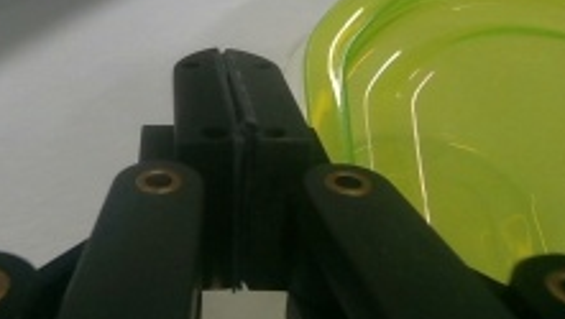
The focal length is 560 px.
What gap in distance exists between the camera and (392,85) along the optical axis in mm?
175

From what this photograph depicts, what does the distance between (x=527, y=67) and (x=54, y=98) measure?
14.6cm

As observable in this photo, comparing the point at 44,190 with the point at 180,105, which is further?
the point at 44,190

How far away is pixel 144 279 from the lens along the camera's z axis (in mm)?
61

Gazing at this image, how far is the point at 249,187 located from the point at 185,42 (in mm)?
92

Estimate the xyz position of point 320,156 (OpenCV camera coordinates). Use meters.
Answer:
(0.006, -0.001, 0.093)

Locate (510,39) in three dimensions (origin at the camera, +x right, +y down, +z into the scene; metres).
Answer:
(0.071, -0.039, 0.188)

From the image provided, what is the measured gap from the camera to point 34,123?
14.6 cm

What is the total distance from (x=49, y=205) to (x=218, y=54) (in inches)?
2.34

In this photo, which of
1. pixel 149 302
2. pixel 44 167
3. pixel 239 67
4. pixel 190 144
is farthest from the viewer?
pixel 44 167

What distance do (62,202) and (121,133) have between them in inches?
0.99

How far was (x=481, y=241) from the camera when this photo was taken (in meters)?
0.158

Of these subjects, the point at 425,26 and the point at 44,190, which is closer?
the point at 44,190

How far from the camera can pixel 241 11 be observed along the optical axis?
17.7cm

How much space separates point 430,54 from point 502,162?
0.038 m

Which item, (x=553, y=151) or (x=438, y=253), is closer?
(x=438, y=253)

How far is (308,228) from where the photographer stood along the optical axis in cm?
7.9

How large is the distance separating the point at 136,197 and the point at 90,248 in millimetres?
12

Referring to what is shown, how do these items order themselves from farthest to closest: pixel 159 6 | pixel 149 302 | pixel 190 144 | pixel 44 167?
pixel 159 6 > pixel 44 167 > pixel 190 144 > pixel 149 302

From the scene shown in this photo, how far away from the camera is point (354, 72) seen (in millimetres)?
173

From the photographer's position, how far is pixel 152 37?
165 millimetres

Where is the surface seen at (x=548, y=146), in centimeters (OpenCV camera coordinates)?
(7.7, -0.4, 18.0)

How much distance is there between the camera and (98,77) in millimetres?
156
